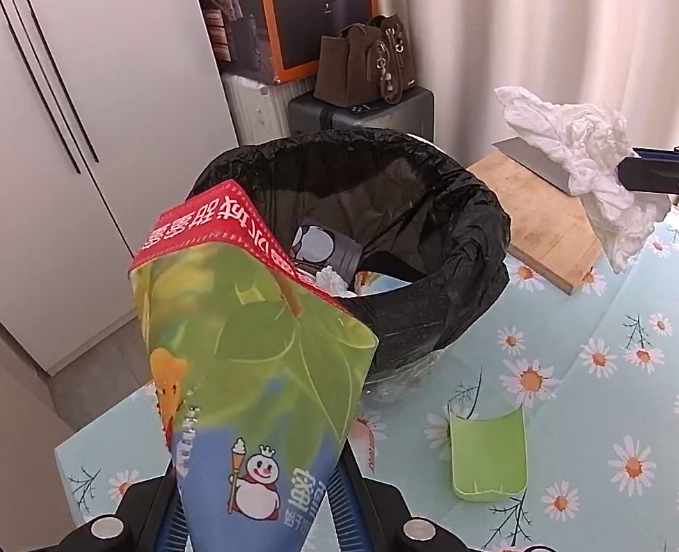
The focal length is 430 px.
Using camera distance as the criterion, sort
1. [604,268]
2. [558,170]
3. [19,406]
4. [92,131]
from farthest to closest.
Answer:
[92,131] > [19,406] > [558,170] > [604,268]

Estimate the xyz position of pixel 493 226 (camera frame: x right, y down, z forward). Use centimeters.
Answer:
(10.8, -3.7, 28.6)

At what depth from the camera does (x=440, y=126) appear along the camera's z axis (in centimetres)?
131.6

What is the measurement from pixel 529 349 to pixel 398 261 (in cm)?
17.6

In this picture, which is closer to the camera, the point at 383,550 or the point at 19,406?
the point at 383,550

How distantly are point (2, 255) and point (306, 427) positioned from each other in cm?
130.5

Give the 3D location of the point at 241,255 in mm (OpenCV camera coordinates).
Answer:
(-25, -5, 106)

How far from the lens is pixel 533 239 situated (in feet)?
1.783

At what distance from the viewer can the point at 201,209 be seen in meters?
0.121

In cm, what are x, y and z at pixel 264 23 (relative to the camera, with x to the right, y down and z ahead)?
(-16.3, -67.5, 98.3)

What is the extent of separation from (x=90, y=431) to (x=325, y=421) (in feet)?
1.363

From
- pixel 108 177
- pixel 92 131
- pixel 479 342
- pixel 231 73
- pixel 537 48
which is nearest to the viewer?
pixel 479 342

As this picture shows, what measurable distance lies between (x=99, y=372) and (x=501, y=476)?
54.49 inches

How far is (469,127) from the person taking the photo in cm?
124.8

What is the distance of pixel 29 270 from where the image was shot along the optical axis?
3.460 feet

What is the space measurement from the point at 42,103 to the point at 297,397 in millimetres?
1197

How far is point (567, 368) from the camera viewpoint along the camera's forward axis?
0.422 meters

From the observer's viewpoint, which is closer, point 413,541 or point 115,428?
point 413,541

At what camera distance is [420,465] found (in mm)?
358

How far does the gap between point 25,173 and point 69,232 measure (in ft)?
0.814

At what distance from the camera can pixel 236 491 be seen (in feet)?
0.231

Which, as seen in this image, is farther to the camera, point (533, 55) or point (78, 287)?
point (78, 287)

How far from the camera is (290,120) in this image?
124.3 centimetres
